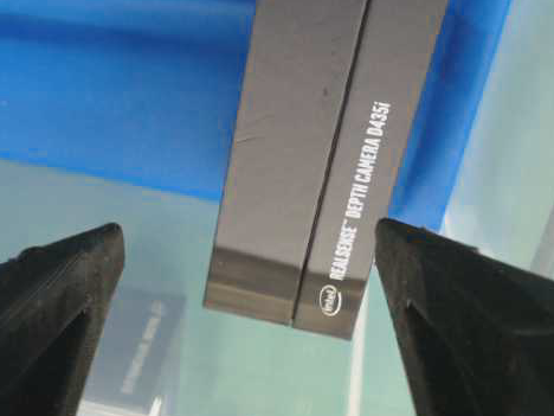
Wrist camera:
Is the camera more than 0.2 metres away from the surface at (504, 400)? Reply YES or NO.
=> NO
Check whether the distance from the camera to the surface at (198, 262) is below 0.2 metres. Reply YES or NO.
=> NO
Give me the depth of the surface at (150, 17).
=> 0.300 metres
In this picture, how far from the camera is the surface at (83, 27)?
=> 0.305 metres
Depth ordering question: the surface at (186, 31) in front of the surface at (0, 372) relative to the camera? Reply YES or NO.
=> NO
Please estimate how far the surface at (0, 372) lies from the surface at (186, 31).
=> 0.219 metres
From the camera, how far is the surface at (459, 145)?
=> 0.312 metres
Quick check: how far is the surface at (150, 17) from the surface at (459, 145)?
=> 0.133 metres
